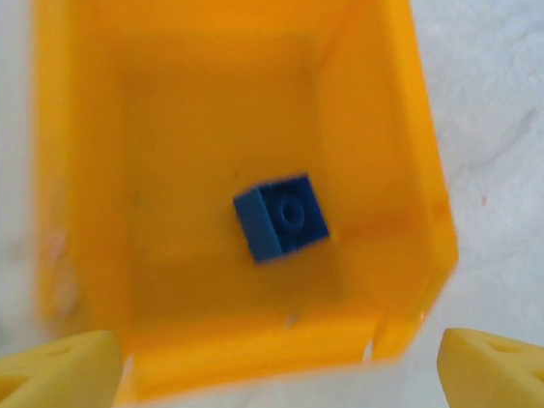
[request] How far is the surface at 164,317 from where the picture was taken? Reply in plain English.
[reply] From the viewpoint of this photo, the surface at 164,317 is 17.1 centimeters away.
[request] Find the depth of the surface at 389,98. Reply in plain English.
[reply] The estimated depth of the surface at 389,98 from the camera is 12.9 centimeters.
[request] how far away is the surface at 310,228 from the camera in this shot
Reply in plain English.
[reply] The z-distance from the camera to the surface at 310,228 is 16.8 centimeters.
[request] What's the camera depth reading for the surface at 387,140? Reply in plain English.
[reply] The image puts the surface at 387,140 at a depth of 13.1 centimeters.
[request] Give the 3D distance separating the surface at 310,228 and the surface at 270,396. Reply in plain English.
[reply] Straight-line distance, the surface at 310,228 to the surface at 270,396: 8.1 centimeters.
